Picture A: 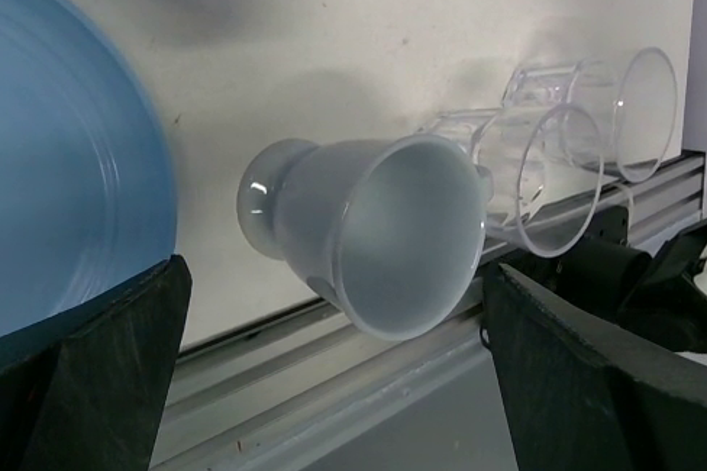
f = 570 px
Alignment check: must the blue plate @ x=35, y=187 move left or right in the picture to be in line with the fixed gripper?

Right

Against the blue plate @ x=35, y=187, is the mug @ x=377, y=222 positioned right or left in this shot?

Right

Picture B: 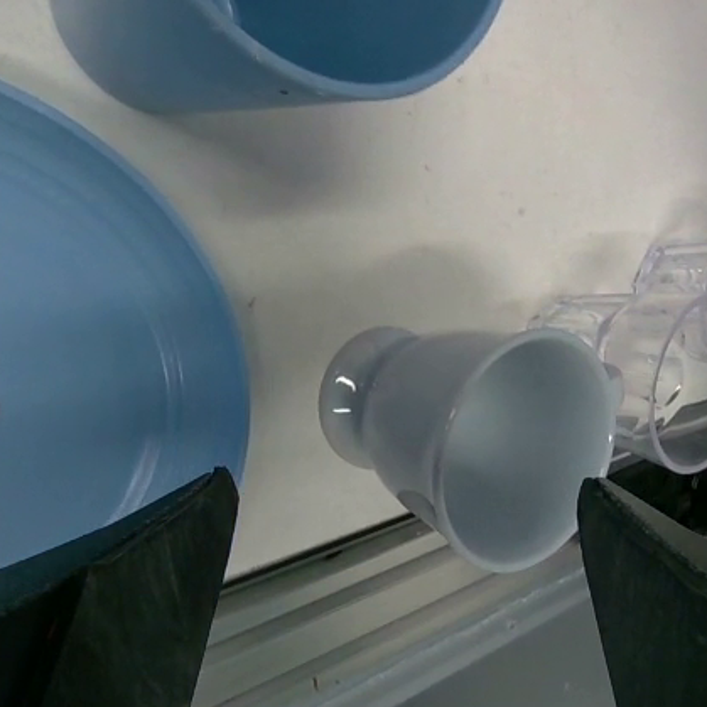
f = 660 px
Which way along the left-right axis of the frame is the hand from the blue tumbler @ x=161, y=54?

Right

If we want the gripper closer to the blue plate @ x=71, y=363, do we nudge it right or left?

Left

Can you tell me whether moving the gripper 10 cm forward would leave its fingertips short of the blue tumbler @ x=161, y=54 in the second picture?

Nope

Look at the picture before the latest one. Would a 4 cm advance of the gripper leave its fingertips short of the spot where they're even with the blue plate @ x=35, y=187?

Yep

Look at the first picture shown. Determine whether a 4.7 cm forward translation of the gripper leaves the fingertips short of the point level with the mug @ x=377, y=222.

Yep

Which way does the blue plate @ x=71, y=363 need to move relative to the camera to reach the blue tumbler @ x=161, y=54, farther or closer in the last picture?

Closer

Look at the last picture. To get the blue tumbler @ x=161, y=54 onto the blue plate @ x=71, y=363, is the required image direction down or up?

Down

